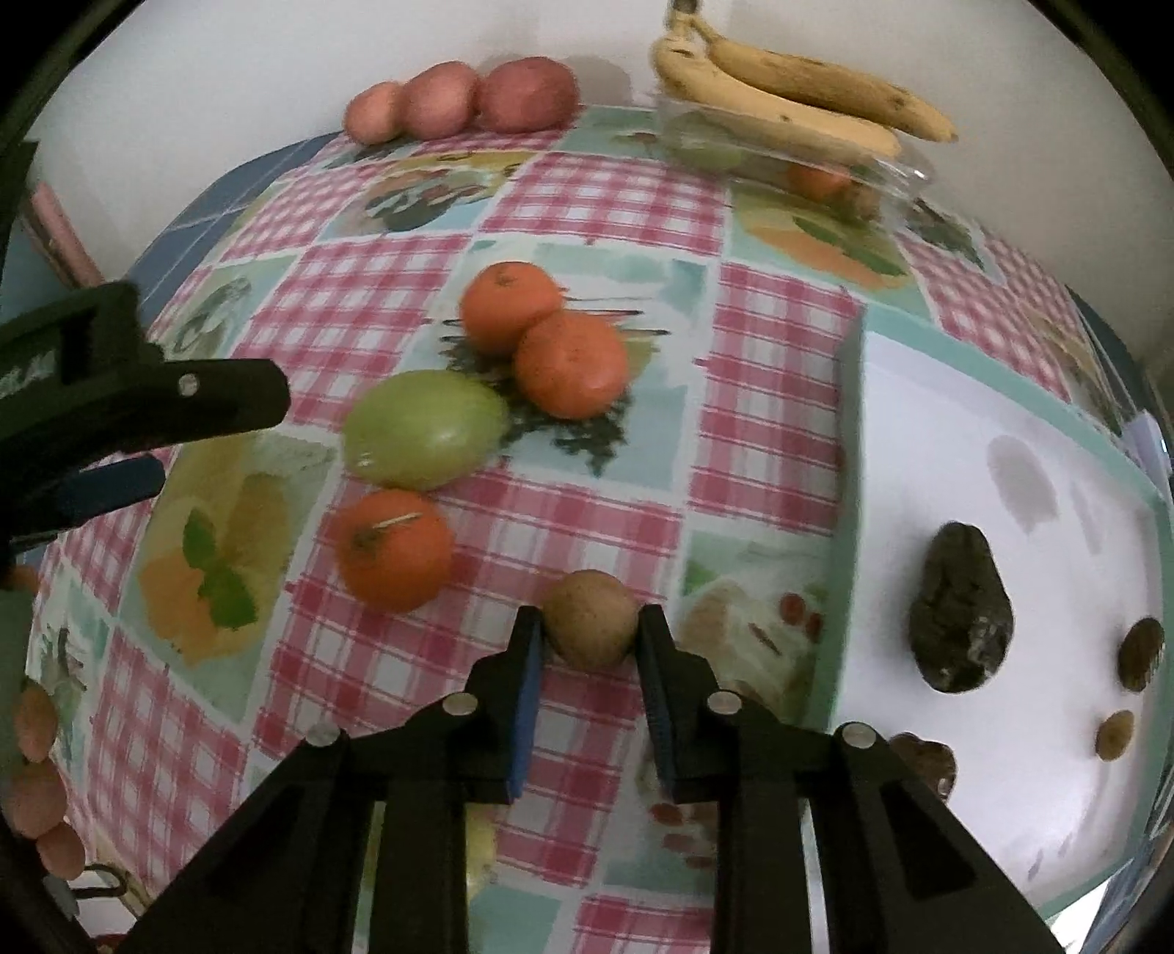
Operator: What's the actual width across the small round brown fruit at <588, 610>?
Robot: 2.5 cm
Operator: distance from camera to the small round brown fruit at <588, 610>?
Robot: 10.7 cm
